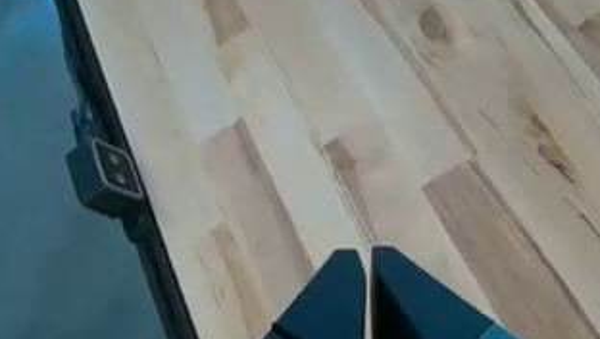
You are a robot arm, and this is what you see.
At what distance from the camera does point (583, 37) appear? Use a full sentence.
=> The range from the camera to point (583, 37) is 0.41 m.
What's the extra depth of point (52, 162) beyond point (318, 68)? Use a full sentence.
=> The depth of point (52, 162) minus the depth of point (318, 68) comes out to 1.18 m.
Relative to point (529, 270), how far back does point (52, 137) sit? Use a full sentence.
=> Relative to the camera, point (52, 137) is deeper than point (529, 270) by 1.30 m.
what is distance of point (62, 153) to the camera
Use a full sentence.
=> From the lens, point (62, 153) is about 1.64 m away.
